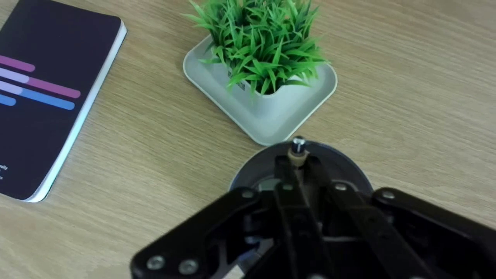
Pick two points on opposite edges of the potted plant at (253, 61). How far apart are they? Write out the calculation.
Actual size ≈ 9.8 cm
Opposite edges: (201, 61), (328, 61)
Size in the image = 328 - 201 = 127 px
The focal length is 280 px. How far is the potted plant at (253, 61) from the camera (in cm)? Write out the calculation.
Distance from the camera = focal length · actual size / size in the image = 280 · 9.8 / 127 = 21.6 cm
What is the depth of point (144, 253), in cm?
8.7
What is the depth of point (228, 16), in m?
0.214
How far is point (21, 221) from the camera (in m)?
0.259
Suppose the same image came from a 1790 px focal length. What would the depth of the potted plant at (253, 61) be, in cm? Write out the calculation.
Distance from the camera = focal length · actual size / size in the image = 1790 · 9.8 / 127 = 138.1 cm
